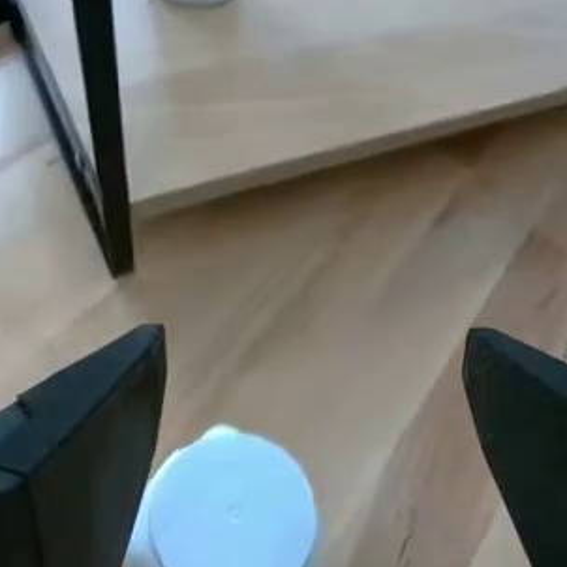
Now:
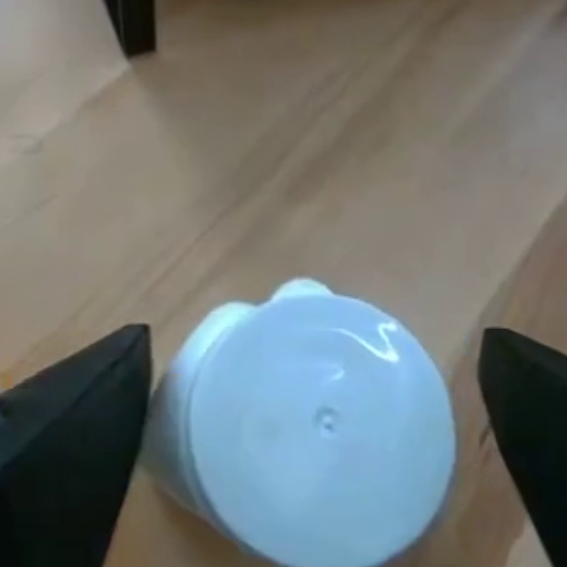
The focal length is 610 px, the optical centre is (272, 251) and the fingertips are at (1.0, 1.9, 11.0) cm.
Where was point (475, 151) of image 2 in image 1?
[378, 326]
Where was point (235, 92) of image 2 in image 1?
[195, 297]
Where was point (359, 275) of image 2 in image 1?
[290, 431]
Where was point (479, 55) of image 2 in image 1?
[377, 254]
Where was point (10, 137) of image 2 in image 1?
[29, 342]
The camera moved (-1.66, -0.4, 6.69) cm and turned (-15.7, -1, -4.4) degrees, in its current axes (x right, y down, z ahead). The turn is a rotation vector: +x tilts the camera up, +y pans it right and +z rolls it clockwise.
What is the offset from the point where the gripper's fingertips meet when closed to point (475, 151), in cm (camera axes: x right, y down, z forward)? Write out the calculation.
In image 1: (378, 326)
Lens distortion: small
Corrected for the turn = (378, 326) rotated by (15.7, 1, 4.4) degrees = (390, 166)
Parallax in x = 390 − 475 = -85 px
Pixels from centre = 390 − 272 = 118 px
Depth = (focal length × move right − pixels from centre × move ahead) / parallax = (610 × (-1.66) − 118 × 6.69) / (-85) = (-1012.6 − 789.42) / (-85) = -1802.02 / (-85) = 21.2 cm
Right of the camera = (x − centre x) × depth / focal length = (475 − 272) × 21.2 / 610 = 7.1 cm
Down from the camera = (y − centre y) × depth / focal length = (151 − 251) × 21.2 / 610 = -3.5 cm
From the fingertips = (right, down, depth) − fingertips = (7.1, -3.5, 21.2) − (1.0, 1.9, 11.0) = (6.1, -5.4, 10.2) cm
Would closing now pinch that exact spot? no
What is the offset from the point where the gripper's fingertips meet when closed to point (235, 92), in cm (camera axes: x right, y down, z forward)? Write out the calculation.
In image 1: (195, 297)
Lens distortion: small
Corrected for the turn = (195, 297) rotated by (15.7, 1, 4.4) degrees = (208, 123)
Parallax in y = 123 − 92 = 31 px
Pixels from centre = 123 − 251 = -128 px
Depth = (focal length × move down − pixels from centre × move ahead) / parallax = (610 × (-0.4) − (-128) × 6.69) / 31 = (-244 − (-856.32)) / 31 = 612.32 / 31 = 19.8 cm
Right of the camera = (x − centre x) × depth / focal length = (235 − 272) × 19.8 / 610 = -1.2 cm
Down from the camera = (y − centre y) × depth / focal length = (92 − 251) × 19.8 / 610 = -5.2 cm
From the fingertips = (right, down, depth) − fingertips = (-1.2, -5.2, 19.8) − (1.0, 1.9, 11.0) = (-2.2, -7.1, 8.8) cm
Would closing now pinch that exact spot? no
